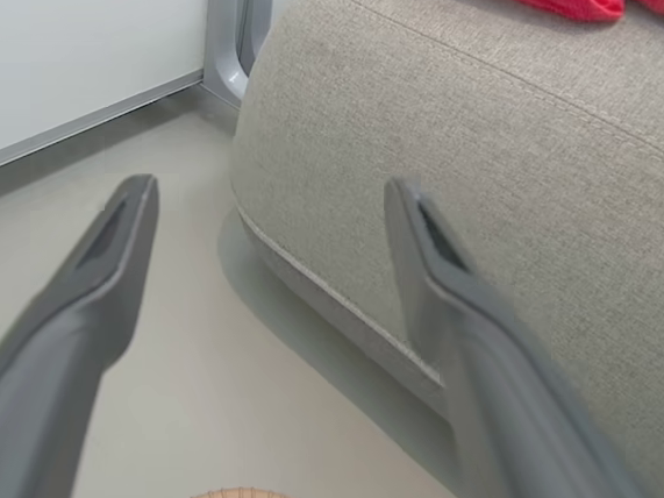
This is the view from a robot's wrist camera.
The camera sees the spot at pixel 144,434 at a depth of 46.8cm.
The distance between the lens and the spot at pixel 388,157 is 36.4cm.
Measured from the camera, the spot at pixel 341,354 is 56.3cm away.
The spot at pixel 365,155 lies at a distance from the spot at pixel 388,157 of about 1.7cm.
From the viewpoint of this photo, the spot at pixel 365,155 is 37.4cm away.
